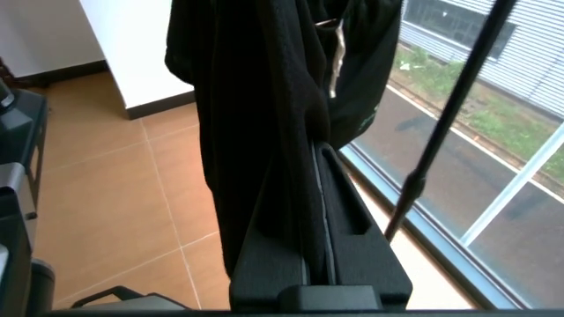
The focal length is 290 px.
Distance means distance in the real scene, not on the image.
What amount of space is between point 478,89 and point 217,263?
1.126m

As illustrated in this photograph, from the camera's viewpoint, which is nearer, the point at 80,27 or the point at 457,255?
the point at 457,255

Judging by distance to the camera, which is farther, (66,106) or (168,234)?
(66,106)

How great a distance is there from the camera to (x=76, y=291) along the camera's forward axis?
108.9 cm

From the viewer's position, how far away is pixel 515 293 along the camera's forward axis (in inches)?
40.54

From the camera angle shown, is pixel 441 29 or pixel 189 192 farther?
pixel 189 192

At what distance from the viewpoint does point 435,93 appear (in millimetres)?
1024

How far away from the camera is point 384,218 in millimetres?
1310

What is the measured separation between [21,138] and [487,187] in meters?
1.294

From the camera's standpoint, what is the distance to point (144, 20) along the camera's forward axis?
5.258 feet

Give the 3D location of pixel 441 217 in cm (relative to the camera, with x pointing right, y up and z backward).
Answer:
(70.1, -25.7, -123.7)

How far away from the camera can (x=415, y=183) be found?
411 millimetres

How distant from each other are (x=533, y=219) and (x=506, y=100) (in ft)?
1.355

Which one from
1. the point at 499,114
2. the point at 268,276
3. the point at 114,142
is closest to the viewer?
the point at 268,276

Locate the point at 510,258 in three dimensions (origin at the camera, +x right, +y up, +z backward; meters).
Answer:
(0.860, -0.372, -1.053)

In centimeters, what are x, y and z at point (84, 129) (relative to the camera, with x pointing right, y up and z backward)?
(-121.9, 18.1, -175.3)

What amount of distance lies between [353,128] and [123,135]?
1530mm

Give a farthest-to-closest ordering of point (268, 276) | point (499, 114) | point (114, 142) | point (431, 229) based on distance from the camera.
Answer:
point (114, 142) > point (431, 229) > point (499, 114) > point (268, 276)

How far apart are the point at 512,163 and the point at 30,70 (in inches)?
109.71

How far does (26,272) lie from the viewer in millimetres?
373

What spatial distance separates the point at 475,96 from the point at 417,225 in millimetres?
603

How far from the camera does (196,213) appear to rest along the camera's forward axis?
52.15 inches

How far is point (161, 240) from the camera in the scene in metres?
1.229
